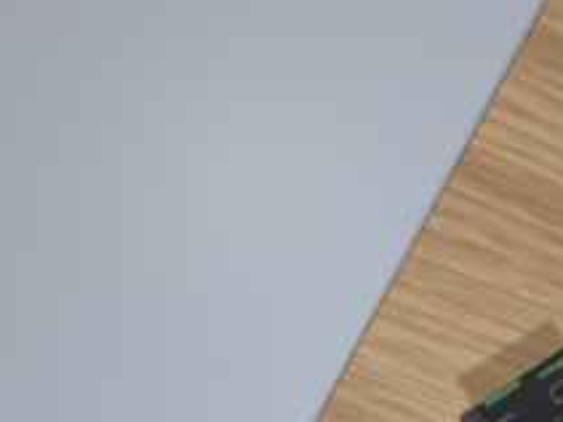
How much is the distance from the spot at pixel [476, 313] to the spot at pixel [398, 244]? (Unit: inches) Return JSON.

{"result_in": 1.9}

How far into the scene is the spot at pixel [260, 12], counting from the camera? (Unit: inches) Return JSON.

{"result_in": 9.4}

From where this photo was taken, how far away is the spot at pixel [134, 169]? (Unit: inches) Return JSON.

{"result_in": 9.4}

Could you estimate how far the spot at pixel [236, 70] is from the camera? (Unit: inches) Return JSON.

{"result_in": 9.5}

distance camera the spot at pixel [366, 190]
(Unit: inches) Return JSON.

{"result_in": 10.2}

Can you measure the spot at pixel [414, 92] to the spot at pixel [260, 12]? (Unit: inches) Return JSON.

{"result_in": 2.7}

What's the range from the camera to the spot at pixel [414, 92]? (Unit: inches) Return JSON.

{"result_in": 10.1}

